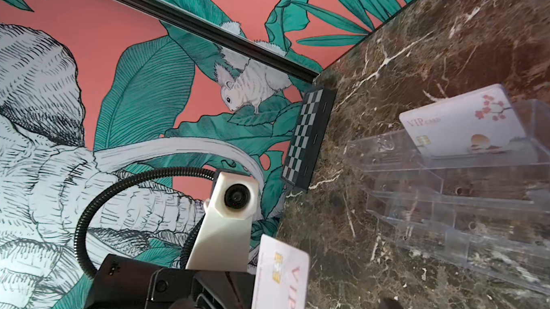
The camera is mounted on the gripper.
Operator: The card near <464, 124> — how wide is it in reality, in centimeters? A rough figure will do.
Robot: about 5 cm
